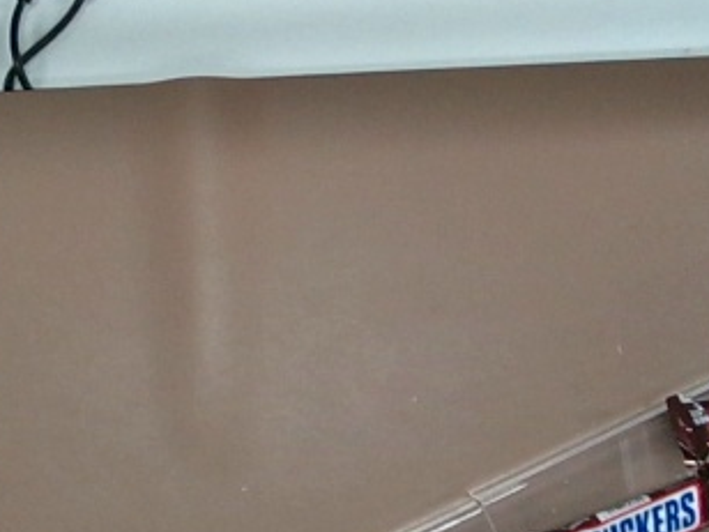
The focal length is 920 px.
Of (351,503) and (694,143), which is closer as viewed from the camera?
(351,503)

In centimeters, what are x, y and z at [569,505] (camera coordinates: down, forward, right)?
(14.9, 58.4, 13.2)

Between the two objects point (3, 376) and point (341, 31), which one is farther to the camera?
point (341, 31)

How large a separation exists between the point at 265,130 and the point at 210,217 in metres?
0.078

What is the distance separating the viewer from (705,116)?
2.229ft

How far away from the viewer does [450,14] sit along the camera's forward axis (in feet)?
2.230

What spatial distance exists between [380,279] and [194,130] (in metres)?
0.170

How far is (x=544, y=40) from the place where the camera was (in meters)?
0.689

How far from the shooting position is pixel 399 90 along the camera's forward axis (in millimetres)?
674

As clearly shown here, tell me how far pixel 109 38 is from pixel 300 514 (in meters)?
0.359

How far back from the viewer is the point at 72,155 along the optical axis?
0.627 meters

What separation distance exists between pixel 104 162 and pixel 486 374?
0.298m

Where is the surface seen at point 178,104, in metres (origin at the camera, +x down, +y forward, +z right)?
(-0.116, 0.648, -0.127)

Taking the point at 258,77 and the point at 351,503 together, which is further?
the point at 258,77

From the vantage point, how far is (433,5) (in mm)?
679

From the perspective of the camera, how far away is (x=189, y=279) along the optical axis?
60.4 cm

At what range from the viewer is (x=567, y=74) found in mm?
690

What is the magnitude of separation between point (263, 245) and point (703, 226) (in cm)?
29.9

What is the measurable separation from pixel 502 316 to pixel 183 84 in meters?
0.279

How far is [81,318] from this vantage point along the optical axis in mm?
589

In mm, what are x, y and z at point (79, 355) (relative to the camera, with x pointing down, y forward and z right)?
(59, 582, -179)
